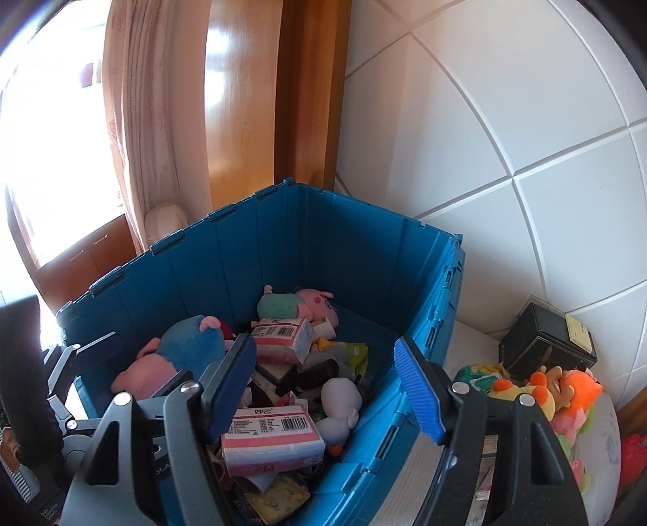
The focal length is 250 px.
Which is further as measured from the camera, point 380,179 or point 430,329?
point 380,179

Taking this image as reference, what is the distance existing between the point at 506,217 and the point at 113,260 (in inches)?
68.20

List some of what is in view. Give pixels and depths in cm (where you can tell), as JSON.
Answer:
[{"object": "dark box", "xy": [549, 344]}, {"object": "white tiled wall", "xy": [525, 141]}, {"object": "blue-and-pink plush pig", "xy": [178, 356], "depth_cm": 27.9}, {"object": "blue plastic crate", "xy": [425, 283]}, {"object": "pink curtain", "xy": [137, 121], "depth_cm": 74.7}]

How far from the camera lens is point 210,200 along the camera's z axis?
1107 mm

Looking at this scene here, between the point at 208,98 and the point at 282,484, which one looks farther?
the point at 208,98

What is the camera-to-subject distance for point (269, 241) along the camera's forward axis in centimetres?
54.7

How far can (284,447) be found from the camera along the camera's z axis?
230 mm

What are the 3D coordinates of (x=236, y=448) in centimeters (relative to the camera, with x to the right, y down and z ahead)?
(-9.6, 19.3, 21.4)

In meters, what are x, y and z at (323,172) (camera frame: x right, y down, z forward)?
(0.002, -0.246, 0.571)

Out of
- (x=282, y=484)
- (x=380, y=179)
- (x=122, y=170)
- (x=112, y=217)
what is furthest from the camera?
(x=112, y=217)

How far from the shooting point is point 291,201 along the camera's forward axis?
0.565 meters

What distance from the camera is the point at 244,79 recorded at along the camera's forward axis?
46.9cm

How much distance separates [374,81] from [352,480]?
0.714 meters

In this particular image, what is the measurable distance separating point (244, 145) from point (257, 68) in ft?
0.717

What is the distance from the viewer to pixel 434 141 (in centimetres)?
48.1

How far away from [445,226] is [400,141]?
0.244 meters

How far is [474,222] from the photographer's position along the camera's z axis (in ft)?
1.726

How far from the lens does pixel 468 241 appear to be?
56.0 centimetres
